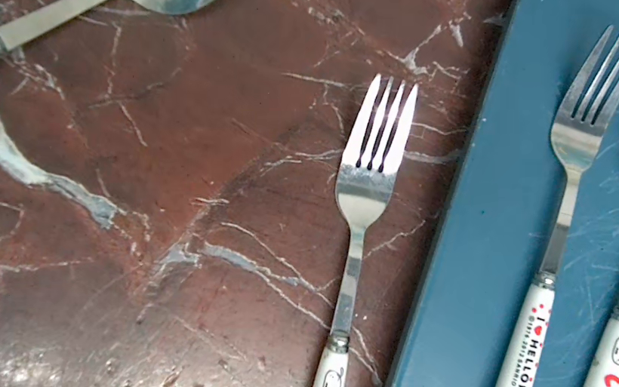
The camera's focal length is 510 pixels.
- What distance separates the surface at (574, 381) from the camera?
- Approx. 22.2 centimetres.
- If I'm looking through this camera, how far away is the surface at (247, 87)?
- Approx. 18.8 centimetres.
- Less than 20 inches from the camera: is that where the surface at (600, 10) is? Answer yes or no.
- Yes.
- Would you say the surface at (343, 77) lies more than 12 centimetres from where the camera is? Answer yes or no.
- Yes.
